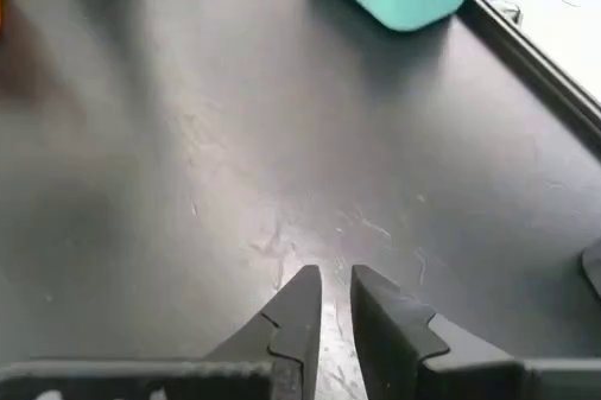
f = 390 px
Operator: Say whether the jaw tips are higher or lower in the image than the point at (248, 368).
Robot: higher
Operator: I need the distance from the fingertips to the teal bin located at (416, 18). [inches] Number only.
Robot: 15.9
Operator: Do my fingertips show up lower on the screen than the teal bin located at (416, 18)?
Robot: yes
